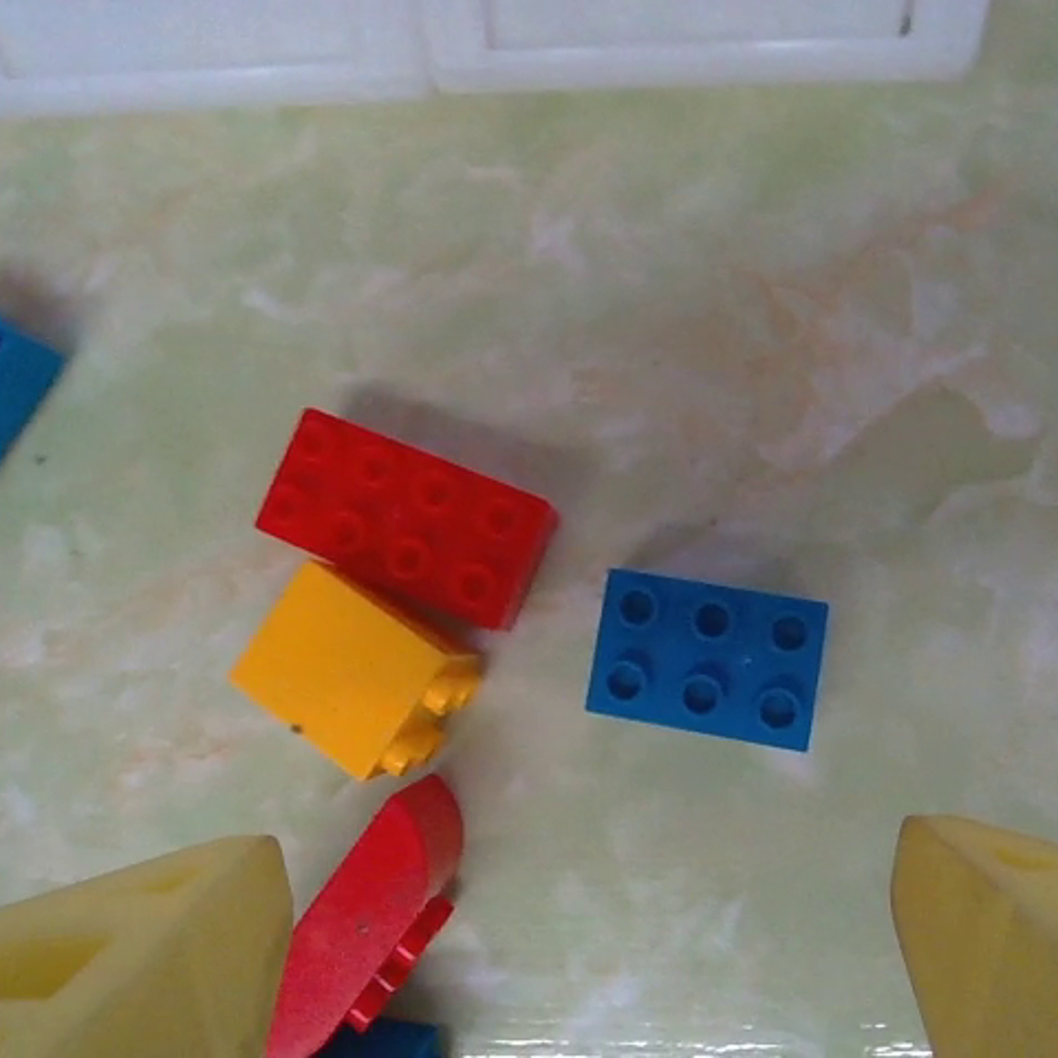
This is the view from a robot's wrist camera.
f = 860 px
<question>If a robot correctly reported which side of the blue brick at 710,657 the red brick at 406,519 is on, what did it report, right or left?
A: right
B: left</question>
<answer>B</answer>
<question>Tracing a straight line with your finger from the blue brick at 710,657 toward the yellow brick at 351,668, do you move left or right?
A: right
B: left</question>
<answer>B</answer>
